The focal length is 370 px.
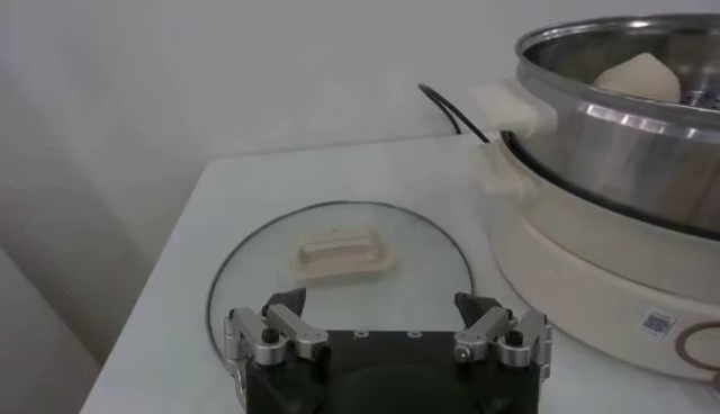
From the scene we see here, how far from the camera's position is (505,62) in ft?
1.93

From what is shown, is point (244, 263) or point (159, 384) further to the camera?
point (244, 263)

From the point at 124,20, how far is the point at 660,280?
0.66 m

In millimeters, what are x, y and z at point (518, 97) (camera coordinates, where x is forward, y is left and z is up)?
(282, -120, 85)

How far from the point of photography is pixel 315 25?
0.53 meters

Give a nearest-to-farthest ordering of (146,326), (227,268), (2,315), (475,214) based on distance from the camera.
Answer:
(146,326) < (227,268) < (475,214) < (2,315)

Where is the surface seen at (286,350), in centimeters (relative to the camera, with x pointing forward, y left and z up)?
(15.1, 3.1, -5.8)

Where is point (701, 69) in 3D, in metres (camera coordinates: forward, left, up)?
(0.369, -0.341, 0.140)

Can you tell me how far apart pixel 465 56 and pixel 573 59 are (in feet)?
0.74

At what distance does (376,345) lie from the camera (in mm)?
156

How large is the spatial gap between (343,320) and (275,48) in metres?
0.41

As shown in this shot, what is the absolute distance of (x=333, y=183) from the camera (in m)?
0.54

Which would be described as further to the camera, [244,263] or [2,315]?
[2,315]

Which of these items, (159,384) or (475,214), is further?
(475,214)

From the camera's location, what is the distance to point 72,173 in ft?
2.02

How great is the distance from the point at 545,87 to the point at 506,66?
374 millimetres

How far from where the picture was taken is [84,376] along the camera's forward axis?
0.63 m

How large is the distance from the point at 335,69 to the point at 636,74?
38.3 cm

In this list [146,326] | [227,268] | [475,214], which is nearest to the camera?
[146,326]

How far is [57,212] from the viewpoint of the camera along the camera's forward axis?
0.65m

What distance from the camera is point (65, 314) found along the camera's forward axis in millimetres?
794

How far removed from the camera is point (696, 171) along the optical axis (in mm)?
205

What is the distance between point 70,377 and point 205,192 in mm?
395
